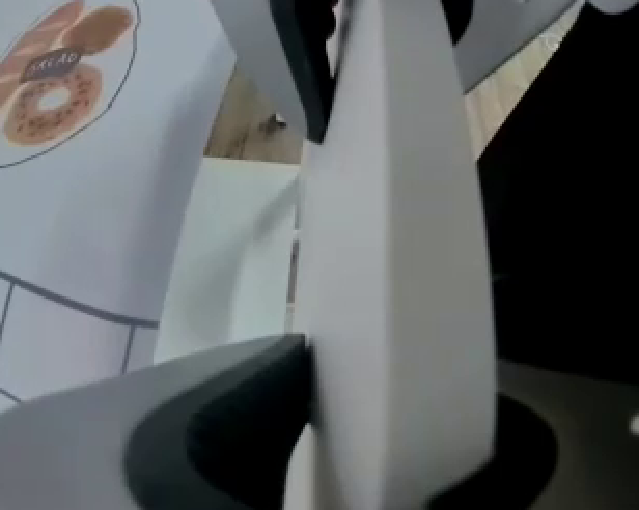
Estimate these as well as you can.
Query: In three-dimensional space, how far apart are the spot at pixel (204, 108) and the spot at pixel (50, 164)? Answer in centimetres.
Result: 8.6 centimetres
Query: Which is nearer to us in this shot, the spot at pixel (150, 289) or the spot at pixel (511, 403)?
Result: The spot at pixel (511, 403)
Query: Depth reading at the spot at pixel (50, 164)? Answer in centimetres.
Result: 12.6 centimetres
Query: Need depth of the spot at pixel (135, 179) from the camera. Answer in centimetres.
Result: 13.0 centimetres
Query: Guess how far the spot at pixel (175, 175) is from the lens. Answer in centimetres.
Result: 13.2 centimetres
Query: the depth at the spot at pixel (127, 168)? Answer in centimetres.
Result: 13.0 centimetres
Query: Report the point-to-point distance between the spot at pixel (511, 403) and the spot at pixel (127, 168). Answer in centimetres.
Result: 16.6 centimetres
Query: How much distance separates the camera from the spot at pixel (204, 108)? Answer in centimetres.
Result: 14.1 centimetres
